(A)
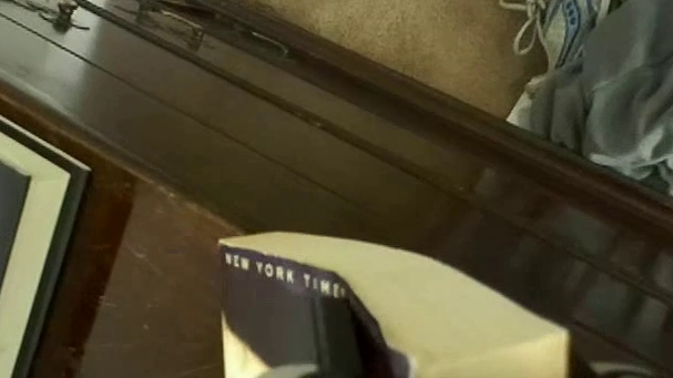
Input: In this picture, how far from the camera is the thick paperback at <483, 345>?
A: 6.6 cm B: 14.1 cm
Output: B
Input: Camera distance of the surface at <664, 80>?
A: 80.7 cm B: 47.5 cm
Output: A
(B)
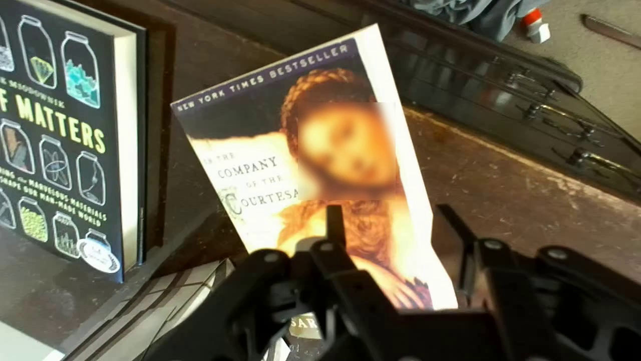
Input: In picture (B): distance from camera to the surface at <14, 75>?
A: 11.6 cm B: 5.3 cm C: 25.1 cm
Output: C
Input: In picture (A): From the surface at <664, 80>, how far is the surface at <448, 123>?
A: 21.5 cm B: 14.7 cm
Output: A
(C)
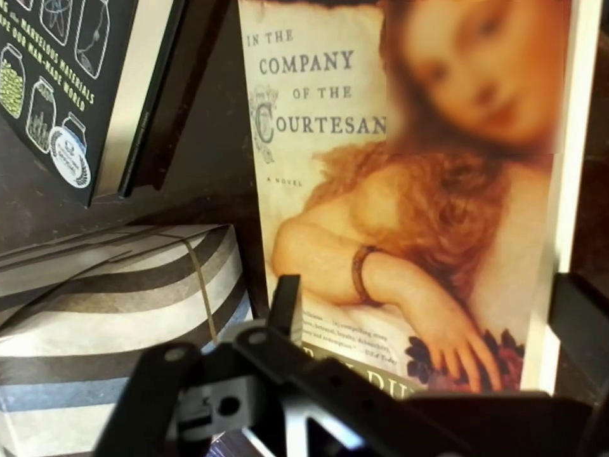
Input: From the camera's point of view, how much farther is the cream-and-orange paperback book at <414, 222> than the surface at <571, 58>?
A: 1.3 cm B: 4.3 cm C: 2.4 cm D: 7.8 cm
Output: B
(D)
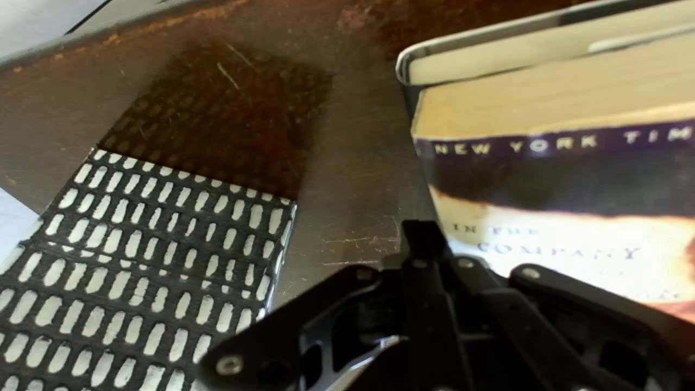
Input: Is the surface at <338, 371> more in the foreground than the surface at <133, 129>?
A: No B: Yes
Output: B
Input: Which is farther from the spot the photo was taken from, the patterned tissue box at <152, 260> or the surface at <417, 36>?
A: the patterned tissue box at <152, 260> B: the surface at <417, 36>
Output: A
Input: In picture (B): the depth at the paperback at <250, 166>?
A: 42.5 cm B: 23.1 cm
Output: B
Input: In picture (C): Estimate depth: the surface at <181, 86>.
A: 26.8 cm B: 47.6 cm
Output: A
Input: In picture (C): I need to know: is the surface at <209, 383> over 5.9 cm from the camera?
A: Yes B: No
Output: A
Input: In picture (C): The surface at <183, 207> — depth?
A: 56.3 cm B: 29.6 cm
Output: B
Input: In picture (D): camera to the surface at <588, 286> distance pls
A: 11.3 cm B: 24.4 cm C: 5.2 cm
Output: A
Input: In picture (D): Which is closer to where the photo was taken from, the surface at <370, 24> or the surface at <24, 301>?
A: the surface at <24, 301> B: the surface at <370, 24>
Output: B
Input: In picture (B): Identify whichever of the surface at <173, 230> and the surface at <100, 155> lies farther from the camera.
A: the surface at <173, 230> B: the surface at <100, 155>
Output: A
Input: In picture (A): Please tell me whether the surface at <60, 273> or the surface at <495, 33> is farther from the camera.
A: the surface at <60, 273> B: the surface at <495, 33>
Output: B
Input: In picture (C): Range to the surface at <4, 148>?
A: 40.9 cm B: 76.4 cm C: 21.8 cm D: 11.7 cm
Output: A
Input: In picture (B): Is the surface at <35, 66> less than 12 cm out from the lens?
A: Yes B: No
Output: B
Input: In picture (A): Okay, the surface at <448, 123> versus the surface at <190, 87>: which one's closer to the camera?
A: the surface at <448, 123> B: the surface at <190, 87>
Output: B
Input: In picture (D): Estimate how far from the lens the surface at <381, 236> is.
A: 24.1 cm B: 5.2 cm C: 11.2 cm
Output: A
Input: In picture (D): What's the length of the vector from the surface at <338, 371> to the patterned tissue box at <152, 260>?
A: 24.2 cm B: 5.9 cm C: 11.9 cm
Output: C
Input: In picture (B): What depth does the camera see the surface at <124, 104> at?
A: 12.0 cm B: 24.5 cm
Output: B
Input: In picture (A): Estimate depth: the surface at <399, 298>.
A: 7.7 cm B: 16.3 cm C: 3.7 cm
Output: B
